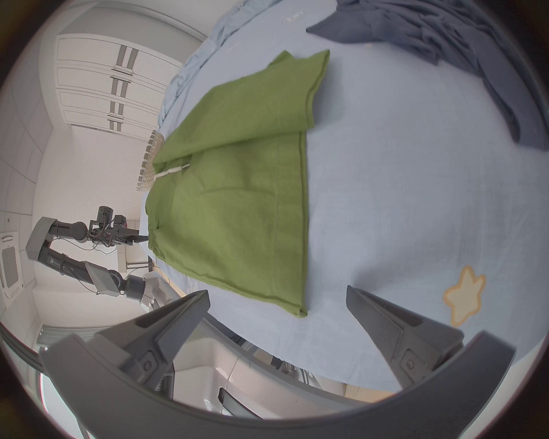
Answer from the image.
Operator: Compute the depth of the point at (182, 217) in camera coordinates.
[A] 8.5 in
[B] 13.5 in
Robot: [A] 8.5 in
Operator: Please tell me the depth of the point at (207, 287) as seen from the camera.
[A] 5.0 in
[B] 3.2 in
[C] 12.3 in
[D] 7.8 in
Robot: [D] 7.8 in
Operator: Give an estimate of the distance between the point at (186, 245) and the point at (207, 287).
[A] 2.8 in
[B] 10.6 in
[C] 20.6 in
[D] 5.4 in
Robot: [A] 2.8 in
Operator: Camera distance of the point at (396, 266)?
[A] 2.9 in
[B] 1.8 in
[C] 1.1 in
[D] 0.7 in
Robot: [A] 2.9 in
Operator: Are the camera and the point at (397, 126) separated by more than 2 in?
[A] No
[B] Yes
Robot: [B] Yes
